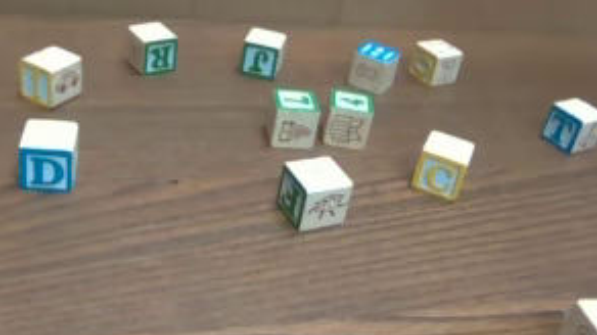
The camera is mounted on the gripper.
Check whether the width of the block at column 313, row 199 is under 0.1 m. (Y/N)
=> Y
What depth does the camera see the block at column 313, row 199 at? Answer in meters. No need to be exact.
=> Approximately 0.37 m
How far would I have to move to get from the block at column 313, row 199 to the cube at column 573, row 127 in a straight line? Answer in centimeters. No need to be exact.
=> Approximately 25 cm
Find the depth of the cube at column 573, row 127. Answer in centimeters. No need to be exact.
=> Approximately 50 cm
